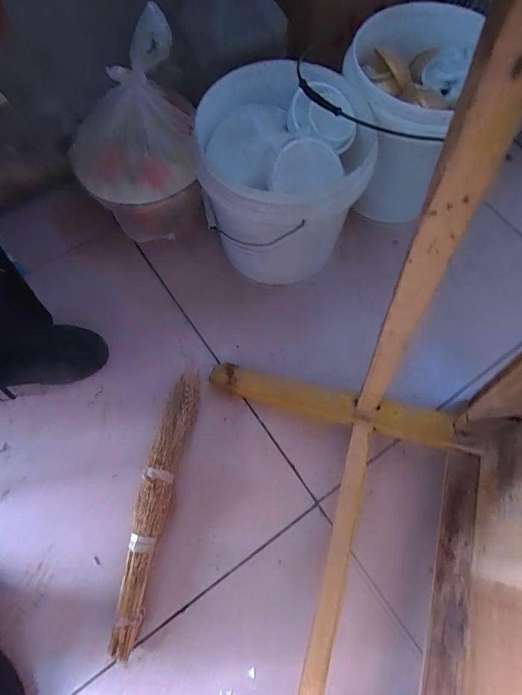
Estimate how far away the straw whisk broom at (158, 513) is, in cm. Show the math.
Edges: (189, 369), (113, 659)
True size ≈ 41.6 cm
Size in the image = sqrt((189 - 113)^2 + (659 - 369)^2) = 300 px
Focal length ≈ 400 px
Depth = focal length * true size / size in the image = 400 * 41.6 / 300 = 55.5 cm
